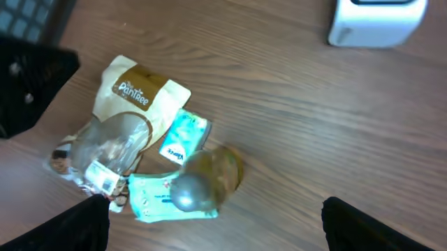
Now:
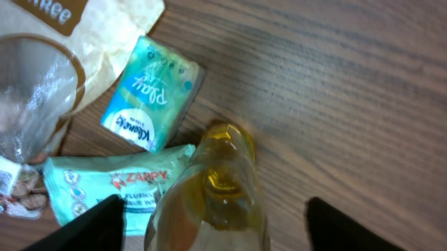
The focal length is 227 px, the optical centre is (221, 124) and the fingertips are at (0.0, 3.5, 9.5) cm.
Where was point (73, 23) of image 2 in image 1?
[149, 105]
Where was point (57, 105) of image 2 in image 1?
[138, 144]
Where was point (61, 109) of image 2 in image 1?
[140, 146]
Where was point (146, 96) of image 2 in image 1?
[181, 137]
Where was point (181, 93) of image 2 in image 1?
[199, 134]
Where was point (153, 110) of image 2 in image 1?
[185, 144]
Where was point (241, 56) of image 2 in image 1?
[231, 114]
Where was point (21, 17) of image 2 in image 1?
[126, 104]
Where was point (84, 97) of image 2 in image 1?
[151, 139]
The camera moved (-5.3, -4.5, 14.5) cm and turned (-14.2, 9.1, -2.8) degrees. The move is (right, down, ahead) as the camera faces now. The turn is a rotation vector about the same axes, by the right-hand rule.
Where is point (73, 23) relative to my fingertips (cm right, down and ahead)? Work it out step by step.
In image 1: (149, 105)
Lens distortion: small
With the camera's turn undone = (149, 105) rotated by (14.2, -9.1, 2.8) degrees = (104, 37)
Disparity in x = 104 - 73 = 31 px
Pixels from centre = 104 - 221 = -117 px
Depth = (focal length · move right - pixels from centre · move ahead) / disparity = (227 · (-5.3) - (-117) · 14.5) / 31 = (-1203.1 - (-1696.5)) / 31 = 493.4 / 31 = 15.9 cm
Right of the camera ≈ -10.5 cm
Down from the camera ≈ -7.2 cm
From the fingertips = (right, down, depth) - fingertips = (-10.5, -7.2, 15.9) - (0.0, 3.5, 9.5) = (-10.5, -10.7, 6.4) cm
Between the fingers? no
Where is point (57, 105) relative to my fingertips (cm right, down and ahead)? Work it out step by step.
In image 1: (138, 144)
Lens distortion: small
With the camera's turn undone = (138, 144) rotated by (14.2, -9.1, 2.8) degrees = (93, 81)
Disparity in x = 93 - 57 = 36 px
Pixels from centre = 93 - 221 = -128 px
Depth = (focal length · move right - pixels from centre · move ahead) / disparity = (227 · (-5.3) - (-128) · 14.5) / 36 = (-1203.1 - (-1856)) / 36 = 652.9 / 36 = 18.1 cm
Right of the camera ≈ -13.3 cm
Down from the camera ≈ -1.5 cm
From the fingertips = (right, down, depth) - fingertips = (-13.3, -1.5, 18.1) - (0.0, 3.5, 9.5) = (-13.3, -5.0, 8.6) cm
Between the fingers? no
